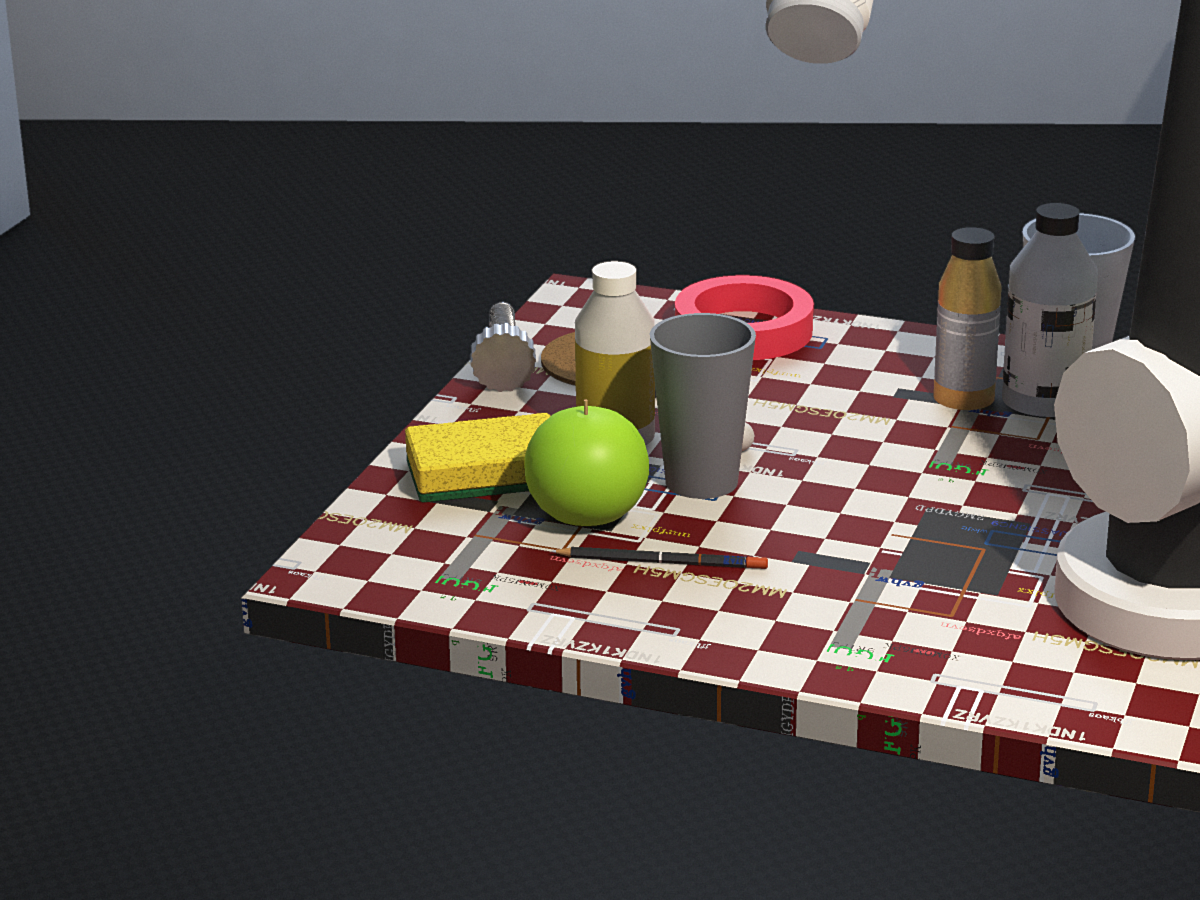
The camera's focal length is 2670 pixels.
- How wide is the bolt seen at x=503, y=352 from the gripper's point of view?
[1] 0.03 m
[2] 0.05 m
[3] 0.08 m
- [2] 0.05 m
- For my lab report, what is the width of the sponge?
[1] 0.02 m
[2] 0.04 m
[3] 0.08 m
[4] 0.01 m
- [3] 0.08 m
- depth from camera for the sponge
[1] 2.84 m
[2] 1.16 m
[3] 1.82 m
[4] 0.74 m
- [3] 1.82 m
